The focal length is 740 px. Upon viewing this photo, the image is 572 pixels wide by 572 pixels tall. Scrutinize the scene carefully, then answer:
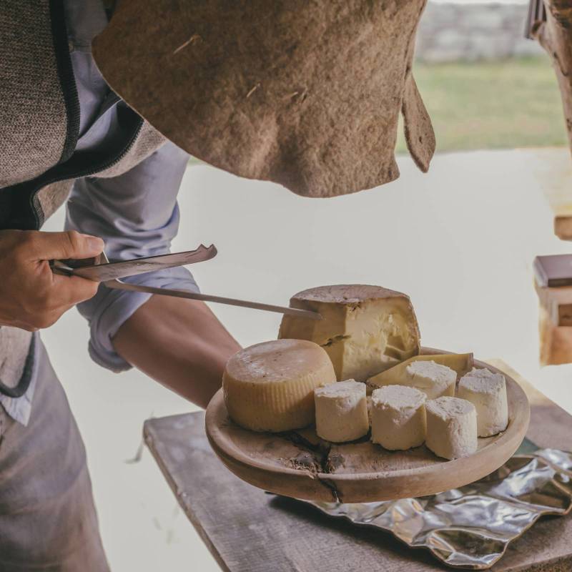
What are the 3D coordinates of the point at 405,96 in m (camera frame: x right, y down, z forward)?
(0.10, -0.16, 0.61)

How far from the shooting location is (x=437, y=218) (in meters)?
4.13

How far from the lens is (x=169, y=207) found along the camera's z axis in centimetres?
128

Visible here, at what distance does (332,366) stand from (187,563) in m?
1.27

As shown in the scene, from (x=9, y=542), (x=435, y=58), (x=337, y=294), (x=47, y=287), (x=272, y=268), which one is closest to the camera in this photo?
(x=47, y=287)

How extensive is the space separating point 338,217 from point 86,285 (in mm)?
3332

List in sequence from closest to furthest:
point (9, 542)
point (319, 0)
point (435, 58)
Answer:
point (319, 0)
point (9, 542)
point (435, 58)

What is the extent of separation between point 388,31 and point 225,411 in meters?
0.59

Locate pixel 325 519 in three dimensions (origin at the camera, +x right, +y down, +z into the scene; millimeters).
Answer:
(55, 326, 1033)

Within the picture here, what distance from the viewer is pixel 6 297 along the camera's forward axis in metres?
0.90

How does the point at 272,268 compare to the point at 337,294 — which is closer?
the point at 337,294

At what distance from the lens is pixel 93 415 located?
2.62m

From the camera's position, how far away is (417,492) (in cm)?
80

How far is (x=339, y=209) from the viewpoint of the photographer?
430 cm

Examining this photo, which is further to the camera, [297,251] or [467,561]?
[297,251]

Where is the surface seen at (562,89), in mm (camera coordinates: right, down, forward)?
(424, -301, 1138)

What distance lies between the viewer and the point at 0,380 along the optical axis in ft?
3.93

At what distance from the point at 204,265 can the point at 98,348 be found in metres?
2.36

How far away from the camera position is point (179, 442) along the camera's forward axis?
4.29 feet

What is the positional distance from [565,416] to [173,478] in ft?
2.26

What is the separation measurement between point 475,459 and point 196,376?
499 millimetres

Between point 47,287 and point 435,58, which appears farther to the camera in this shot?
point 435,58

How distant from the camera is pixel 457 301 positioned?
10.6ft
